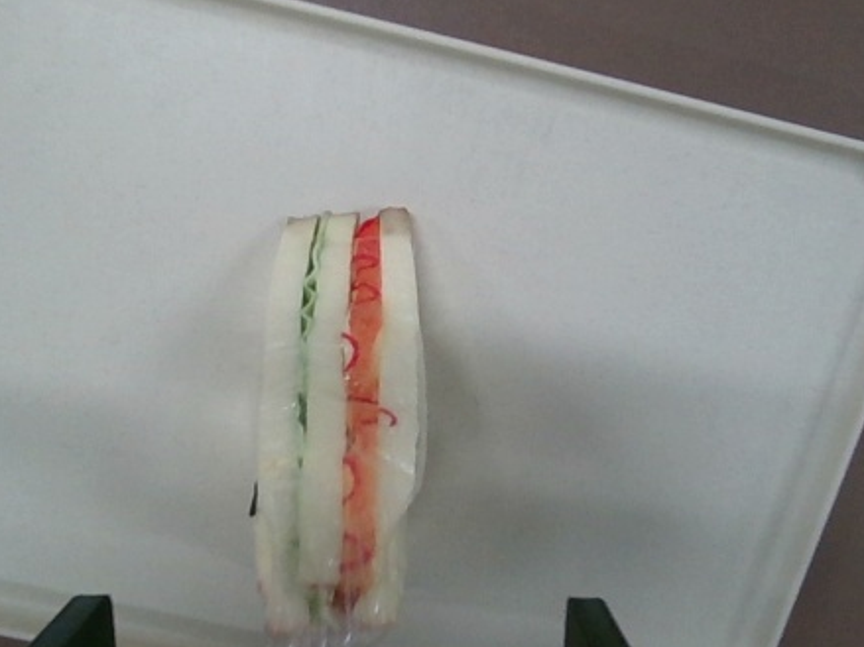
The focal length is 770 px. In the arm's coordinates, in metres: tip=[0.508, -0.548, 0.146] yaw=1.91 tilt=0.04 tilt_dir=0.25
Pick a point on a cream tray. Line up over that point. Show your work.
Cream tray: pixel (24, 274)
Spot straight below the gripper: (359, 506)
Offset right in the picture: about -0.131 m
Offset up in the picture: about 0.060 m
Picture right, in the arm's axes = (cos(yaw), sin(yaw)) = (cos(1.91), sin(1.91)) = (-0.333, 0.943)
Picture up, in the arm's axes = (-sin(yaw), cos(yaw)) = (-0.943, -0.333)
Move = offset right * picture right + offset up * picture up = -0.131 * (-0.333, 0.943) + 0.060 * (-0.943, -0.333) = (-0.013, -0.144) m
Target = tip + move = (0.508, -0.548) + (-0.013, -0.144) = (0.495, -0.692) m
Length of the move = sqrt((-0.013)^2 + (-0.144)^2) = 0.145 m
Lined up to begin with (within 0.02 m)? 0.145 >= 0.02, so no
